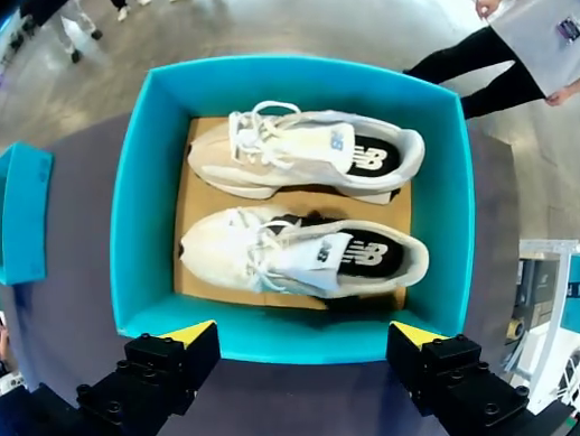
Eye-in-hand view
The z-distance from the camera to the spot at pixel (441,300) is twenty-two centimetres.
The spot at pixel (193,219) lies at roughly thirty-two centimetres from the camera.
The depth gap between the spot at pixel (449,233) and the farther spot at pixel (176,101) is five centimetres.
The spot at pixel (307,415) has a depth from the camera of thirty centimetres.
